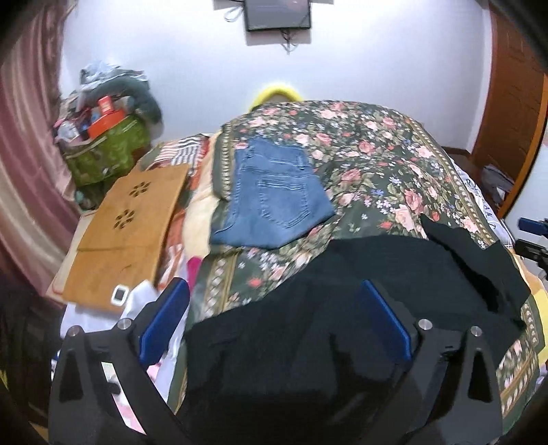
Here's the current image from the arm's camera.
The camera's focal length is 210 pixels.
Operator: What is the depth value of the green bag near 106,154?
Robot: About 36.8 in from the camera.
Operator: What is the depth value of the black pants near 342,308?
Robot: About 7.1 in from the camera.
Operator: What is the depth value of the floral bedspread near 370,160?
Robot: About 17.2 in from the camera.
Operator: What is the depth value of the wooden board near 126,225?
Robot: About 18.1 in from the camera.
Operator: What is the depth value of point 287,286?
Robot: About 9.3 in from the camera.
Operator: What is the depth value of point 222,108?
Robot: About 50.4 in from the camera.
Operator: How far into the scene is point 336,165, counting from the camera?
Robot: It's 19.3 in away.
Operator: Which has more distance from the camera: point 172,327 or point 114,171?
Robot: Point 114,171 sits farther back.
